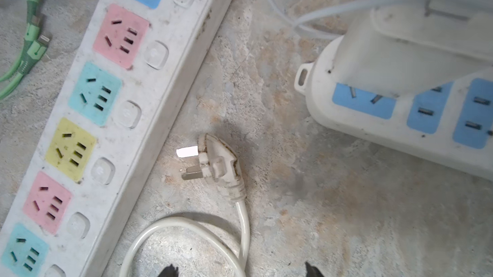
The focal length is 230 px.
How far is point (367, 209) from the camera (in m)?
0.158
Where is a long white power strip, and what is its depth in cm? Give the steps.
Pixel: (164, 2)
Endpoints: (49, 117), (154, 162)
Size in pixels = sqrt((154 - 49)^2 + (162 - 117)^2) = 114 px
True size ≈ 8.2 cm
Distance from the camera = focal length * true size / size in pixels = 230 * 8.2 / 114 = 16.5 cm
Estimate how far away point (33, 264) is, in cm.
17.1
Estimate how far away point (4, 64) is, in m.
0.213
